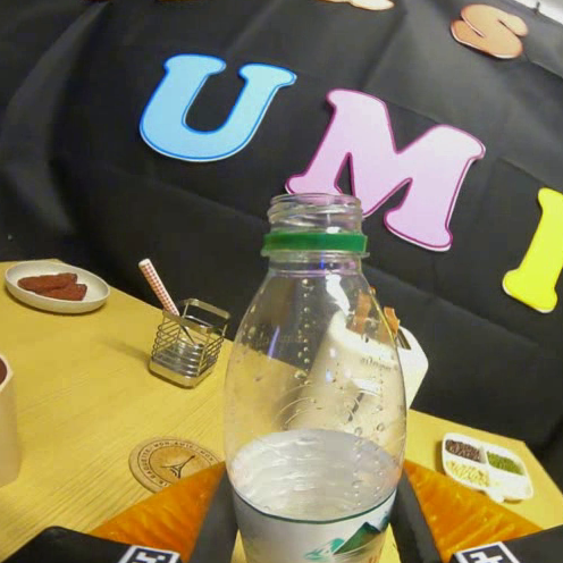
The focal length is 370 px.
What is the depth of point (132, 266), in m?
0.743
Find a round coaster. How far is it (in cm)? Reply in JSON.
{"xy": [168, 459], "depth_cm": 28.2}
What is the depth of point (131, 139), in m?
0.682
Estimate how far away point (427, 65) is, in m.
0.616
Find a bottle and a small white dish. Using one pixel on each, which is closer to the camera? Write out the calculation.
Bottle: at (314, 436), depth ≈ 9.9 cm
Small white dish: at (48, 266), depth ≈ 63.1 cm
Comparison: 9.9 < 63.1
Closer to the camera: bottle
